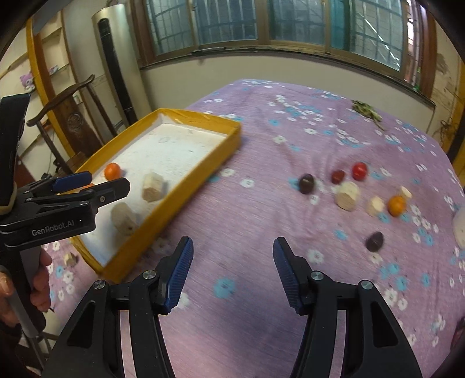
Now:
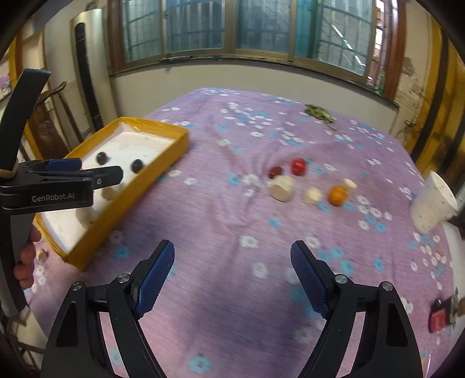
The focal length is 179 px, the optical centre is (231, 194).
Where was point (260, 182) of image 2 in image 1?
[324, 187]
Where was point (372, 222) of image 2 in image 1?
[423, 235]
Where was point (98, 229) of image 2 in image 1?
[140, 237]
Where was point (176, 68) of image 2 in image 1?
[210, 60]
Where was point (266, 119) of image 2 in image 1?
[317, 115]
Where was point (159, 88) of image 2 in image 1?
[193, 80]
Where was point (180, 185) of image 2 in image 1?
[236, 187]
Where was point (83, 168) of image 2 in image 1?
[118, 163]
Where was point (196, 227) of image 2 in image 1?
[258, 238]
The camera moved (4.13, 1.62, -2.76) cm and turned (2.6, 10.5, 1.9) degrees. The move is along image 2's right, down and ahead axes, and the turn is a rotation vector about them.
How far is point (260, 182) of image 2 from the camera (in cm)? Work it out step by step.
Match in image 1: (324, 187)
Lens distortion: too large to triangulate
Depth by eye ≈ 28.0 cm
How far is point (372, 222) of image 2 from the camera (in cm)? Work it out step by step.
Match in image 1: (423, 235)
Lens distortion: too large to triangulate
Depth by eye ≈ 22.6 cm
